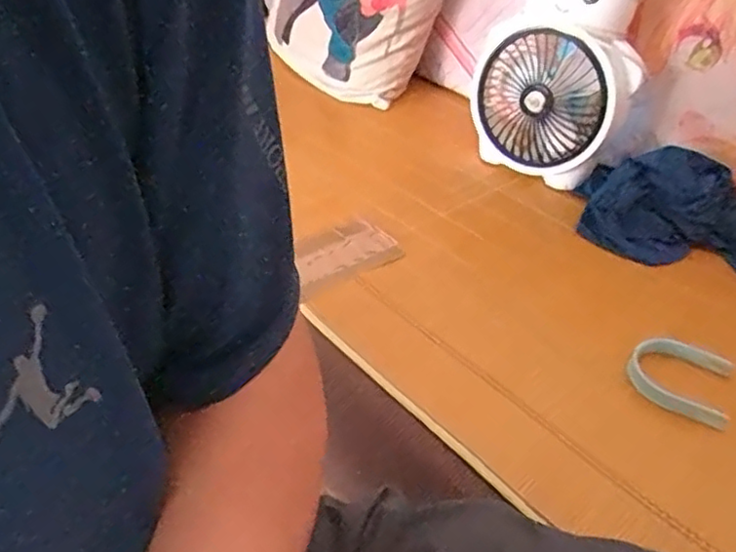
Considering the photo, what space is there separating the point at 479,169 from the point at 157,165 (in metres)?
0.769

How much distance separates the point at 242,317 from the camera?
0.307m

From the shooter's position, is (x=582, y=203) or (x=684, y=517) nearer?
(x=684, y=517)

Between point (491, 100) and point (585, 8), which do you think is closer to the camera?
point (585, 8)

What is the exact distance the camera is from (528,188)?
934 millimetres

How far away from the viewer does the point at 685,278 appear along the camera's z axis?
2.545ft

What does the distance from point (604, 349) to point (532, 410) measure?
0.415ft

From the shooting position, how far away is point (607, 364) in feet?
2.065

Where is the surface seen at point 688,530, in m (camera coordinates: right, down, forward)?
(0.250, 0.198, 0.487)

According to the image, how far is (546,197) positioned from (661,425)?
42.6 cm

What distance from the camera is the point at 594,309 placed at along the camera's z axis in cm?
70.4

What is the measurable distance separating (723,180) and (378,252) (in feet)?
1.600

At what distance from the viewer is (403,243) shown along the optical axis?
2.561ft

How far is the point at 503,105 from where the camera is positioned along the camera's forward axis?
94.5 cm

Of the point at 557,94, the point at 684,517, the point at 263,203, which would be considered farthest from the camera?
the point at 557,94

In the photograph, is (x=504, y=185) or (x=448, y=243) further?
(x=504, y=185)

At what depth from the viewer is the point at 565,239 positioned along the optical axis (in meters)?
0.833

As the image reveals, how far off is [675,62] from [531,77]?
191mm

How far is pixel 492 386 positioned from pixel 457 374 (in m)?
0.037

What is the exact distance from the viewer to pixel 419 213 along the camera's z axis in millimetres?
869

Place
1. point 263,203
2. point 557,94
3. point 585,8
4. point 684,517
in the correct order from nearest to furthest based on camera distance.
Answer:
point 263,203 < point 684,517 < point 585,8 < point 557,94

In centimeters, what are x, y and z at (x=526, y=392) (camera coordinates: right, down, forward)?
(15.0, 10.9, 59.2)

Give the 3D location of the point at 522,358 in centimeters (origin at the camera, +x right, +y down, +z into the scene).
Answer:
(15.5, 8.3, 63.2)
